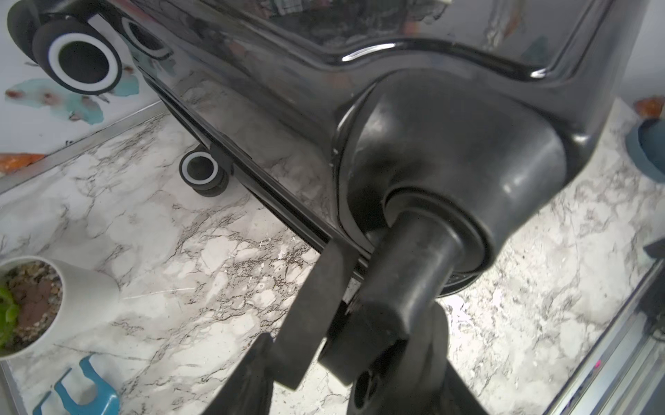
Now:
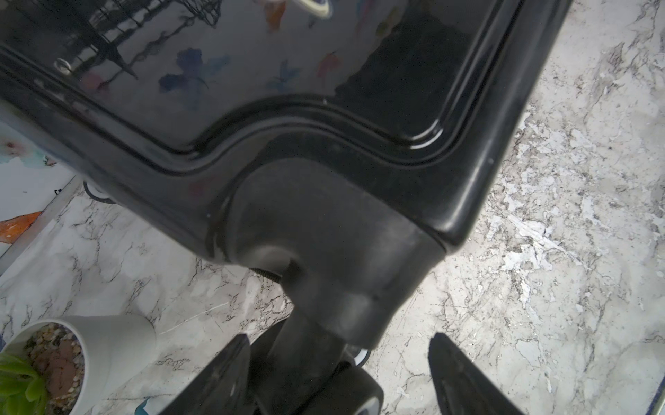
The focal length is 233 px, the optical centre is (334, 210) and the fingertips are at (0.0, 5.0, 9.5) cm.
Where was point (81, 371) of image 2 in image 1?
[52, 310]
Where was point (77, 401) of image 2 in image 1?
[43, 335]
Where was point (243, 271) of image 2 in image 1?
[217, 265]
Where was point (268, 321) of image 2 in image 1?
[225, 314]
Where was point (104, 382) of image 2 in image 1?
[64, 327]
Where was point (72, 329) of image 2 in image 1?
[58, 271]
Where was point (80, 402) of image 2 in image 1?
[45, 336]
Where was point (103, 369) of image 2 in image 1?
[70, 314]
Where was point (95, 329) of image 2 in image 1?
[75, 277]
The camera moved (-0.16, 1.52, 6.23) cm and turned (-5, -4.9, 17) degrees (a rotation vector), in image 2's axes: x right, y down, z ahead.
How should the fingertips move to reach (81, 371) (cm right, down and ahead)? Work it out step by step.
Same point in image 1: (52, 310)
Lens distortion: small
With the camera's turn undone = (52, 310) rotated by (5, 4.9, -17) degrees = (139, 345)
Parallax in x = 139 - 81 = 58 px
Pixels from centre = 139 - 334 = -195 px
Depth = (focal length * move right - pixels from centre * move ahead) / parallax = (233 * (-0.16) - (-195) * 6.23) / 58 = (-37.28 - (-1214.85)) / 58 = 1177.57 / 58 = 20.3 cm
Right of the camera: about -22.2 cm
Down from the camera: about 13.2 cm
From the fingertips = (right, down, depth) - fingertips = (-22.2, 13.2, 20.3) - (0.0, 5.0, 9.5) = (-22.2, 8.2, 10.8) cm
If I closed now, would that point be between the fingertips? no
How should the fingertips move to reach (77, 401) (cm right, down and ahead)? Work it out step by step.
Same point in image 1: (43, 335)
Lens distortion: small
With the camera's turn undone = (43, 335) rotated by (5, 4.9, -17) degrees = (140, 366)
Parallax in x = 140 - 77 = 63 px
Pixels from centre = 140 - 334 = -194 px
Depth = (focal length * move right - pixels from centre * move ahead) / parallax = (233 * (-0.16) - (-194) * 6.23) / 63 = (-37.28 - (-1208.62)) / 63 = 1171.34 / 63 = 18.6 cm
Right of the camera: about -20.7 cm
Down from the camera: about 14.4 cm
From the fingertips = (right, down, depth) - fingertips = (-20.7, 14.4, 18.6) - (0.0, 5.0, 9.5) = (-20.7, 9.4, 9.1) cm
If I closed now, would that point be between the fingertips? no
